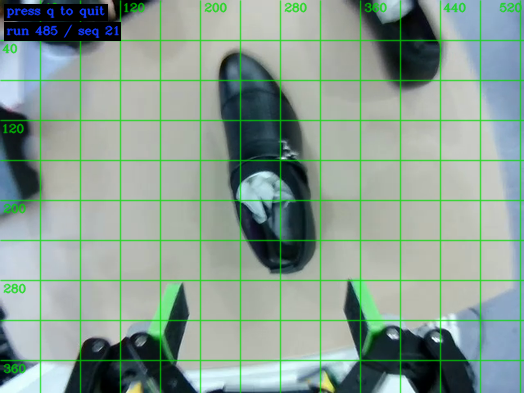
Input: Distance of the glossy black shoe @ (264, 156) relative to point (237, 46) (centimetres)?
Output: roughly 18.8 centimeters
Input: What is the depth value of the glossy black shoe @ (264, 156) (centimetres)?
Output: roughly 28.8 centimeters
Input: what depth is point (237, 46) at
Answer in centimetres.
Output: roughly 36.7 centimeters
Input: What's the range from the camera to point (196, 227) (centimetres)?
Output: roughly 40.8 centimeters
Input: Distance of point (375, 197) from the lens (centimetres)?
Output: roughly 35.5 centimeters
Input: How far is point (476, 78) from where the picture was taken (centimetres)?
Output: roughly 30.5 centimeters
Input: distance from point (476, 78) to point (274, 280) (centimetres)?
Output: roughly 39.9 centimeters
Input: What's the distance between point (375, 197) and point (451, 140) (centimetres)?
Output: roughly 12.9 centimeters
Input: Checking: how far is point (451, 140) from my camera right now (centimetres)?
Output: roughly 32.5 centimeters
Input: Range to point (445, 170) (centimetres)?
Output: roughly 33.1 centimeters
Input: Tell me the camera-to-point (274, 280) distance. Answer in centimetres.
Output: roughly 39.5 centimeters
